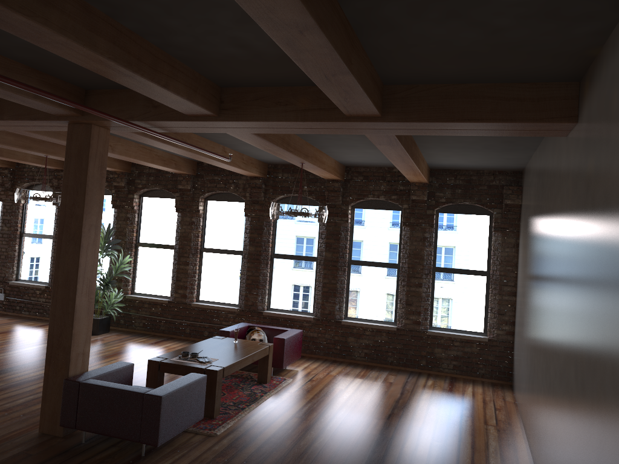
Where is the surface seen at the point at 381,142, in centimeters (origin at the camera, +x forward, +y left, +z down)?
(551, -74, -66)

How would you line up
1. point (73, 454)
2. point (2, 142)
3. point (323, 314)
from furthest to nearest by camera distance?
point (323, 314), point (2, 142), point (73, 454)

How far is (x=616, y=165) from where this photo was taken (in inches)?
109

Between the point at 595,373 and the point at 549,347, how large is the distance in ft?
6.10

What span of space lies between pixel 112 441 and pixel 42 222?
7.74 meters

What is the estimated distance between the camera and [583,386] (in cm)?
329

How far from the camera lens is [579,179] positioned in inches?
149

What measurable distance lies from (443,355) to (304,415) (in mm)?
3324

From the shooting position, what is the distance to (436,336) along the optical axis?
29.0ft

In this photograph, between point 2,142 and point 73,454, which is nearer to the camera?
point 73,454

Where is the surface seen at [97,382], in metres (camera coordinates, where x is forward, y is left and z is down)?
(5.07, 2.00, 1.66)

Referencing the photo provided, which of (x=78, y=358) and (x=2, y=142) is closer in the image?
(x=78, y=358)

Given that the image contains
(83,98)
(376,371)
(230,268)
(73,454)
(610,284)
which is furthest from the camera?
(230,268)

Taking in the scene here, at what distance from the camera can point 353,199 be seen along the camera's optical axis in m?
9.37

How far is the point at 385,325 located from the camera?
9.09 m

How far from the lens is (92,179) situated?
5404 mm

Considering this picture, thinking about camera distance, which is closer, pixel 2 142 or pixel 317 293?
pixel 2 142

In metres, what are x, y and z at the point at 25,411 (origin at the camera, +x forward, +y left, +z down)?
(5.82, 3.09, 2.22)

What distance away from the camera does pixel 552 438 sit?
4332 millimetres

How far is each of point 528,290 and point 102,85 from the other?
17.9ft

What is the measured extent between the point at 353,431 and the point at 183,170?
578cm

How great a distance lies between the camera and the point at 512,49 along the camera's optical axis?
11.1ft

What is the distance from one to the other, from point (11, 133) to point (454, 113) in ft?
22.0
